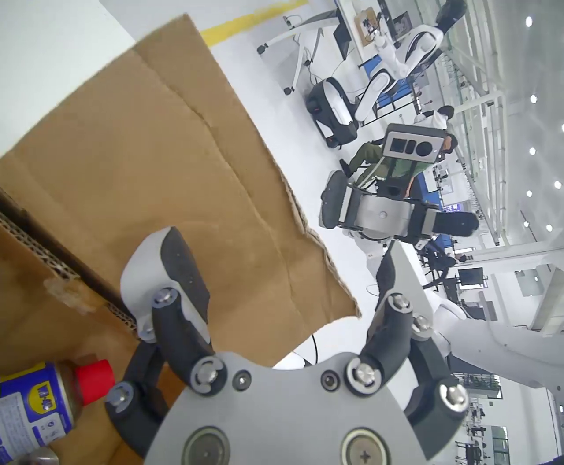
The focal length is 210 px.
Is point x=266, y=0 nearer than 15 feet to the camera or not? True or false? true
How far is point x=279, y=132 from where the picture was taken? Somewhere near 5.9 feet.
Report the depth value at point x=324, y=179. It's about 7.5 feet away.
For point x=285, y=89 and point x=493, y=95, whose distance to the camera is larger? The farther one is point x=493, y=95.
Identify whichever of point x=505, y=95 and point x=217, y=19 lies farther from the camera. Point x=505, y=95 is further.
